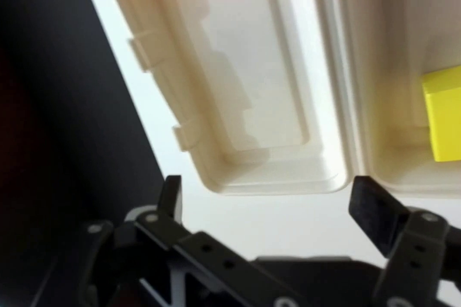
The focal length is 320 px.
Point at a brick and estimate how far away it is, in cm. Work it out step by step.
Pixel: (454, 116)
Opposite edges: (449, 67), (458, 160)
Span in the image = sqrt((458 - 449)^2 + (160 - 67)^2) = 93 px
Actual span ≈ 6.5 cm
Distance from the camera = focal length * actual span / span in the image = 320 * 6.5 / 93 = 22.4 cm
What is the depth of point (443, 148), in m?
0.218
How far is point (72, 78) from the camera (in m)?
0.700
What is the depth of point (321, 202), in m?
0.345
